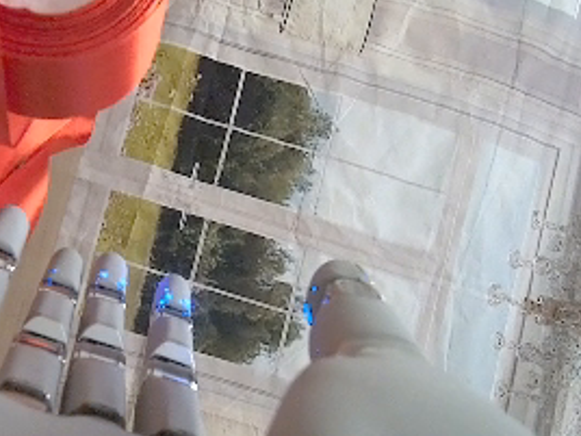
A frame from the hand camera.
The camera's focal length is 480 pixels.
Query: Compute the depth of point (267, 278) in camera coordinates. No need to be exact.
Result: ~62 cm
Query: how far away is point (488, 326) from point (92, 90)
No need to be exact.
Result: ~65 cm
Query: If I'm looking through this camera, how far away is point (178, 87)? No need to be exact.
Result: ~63 cm
